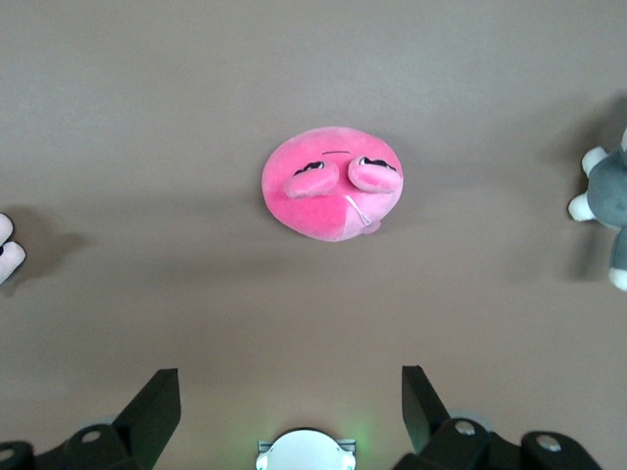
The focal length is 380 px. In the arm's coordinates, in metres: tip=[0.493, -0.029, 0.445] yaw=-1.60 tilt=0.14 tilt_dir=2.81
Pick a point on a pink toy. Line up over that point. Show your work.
Pink toy: pixel (331, 180)
Going straight down, the gripper lands at: (314, 221)
Gap right in the picture ≈ 0.020 m
Gap up in the picture ≈ 0.058 m
Picture right, in the arm's axes = (cos(yaw), sin(yaw)) = (cos(-1.60), sin(-1.60)) = (-0.029, -1.000)
Picture up, in the arm's axes = (-sin(yaw), cos(yaw)) = (1.000, -0.029)
Move = gap right × picture right + gap up × picture up = 0.020 × (-0.029, -1.000) + 0.058 × (1.000, -0.029) = (0.057, -0.022) m
Target = tip + move = (0.493, -0.029) + (0.057, -0.022) = (0.550, -0.051) m
Length of the move = √(0.057² + (-0.022)²) = 0.061 m
Lined up before the move (within 0.02 m)? 0.061 ≥ 0.02, so no
